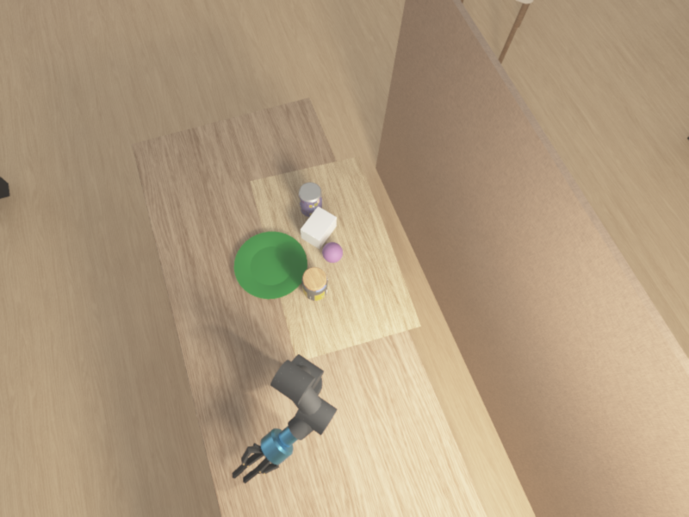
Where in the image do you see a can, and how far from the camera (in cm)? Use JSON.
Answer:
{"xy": [310, 198], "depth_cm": 149.8}

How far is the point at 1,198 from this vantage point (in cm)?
230.7

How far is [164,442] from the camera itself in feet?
6.287

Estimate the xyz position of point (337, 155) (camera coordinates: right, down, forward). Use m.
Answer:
(-0.039, -0.542, 2.486)

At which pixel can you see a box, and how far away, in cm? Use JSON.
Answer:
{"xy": [319, 227], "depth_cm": 150.5}

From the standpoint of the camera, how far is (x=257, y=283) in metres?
1.489

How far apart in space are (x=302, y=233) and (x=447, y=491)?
2.822ft

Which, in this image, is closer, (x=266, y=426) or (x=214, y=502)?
(x=266, y=426)

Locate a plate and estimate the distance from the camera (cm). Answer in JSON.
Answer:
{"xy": [270, 264], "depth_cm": 151.9}

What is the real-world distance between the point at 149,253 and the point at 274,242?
975 mm

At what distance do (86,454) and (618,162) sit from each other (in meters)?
2.900

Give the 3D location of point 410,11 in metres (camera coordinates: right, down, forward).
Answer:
(0.216, -0.809, 1.548)

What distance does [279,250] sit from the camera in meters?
1.540

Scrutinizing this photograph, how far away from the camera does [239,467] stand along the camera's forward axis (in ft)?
3.878

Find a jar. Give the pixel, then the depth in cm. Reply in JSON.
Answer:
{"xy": [314, 283], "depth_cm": 139.1}

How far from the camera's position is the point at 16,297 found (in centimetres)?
212.4

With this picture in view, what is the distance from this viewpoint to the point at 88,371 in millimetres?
2012

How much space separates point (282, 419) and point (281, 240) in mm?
554

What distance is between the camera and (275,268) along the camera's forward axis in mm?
1515

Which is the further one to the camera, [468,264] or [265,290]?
[468,264]

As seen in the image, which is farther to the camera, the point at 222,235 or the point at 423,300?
the point at 423,300
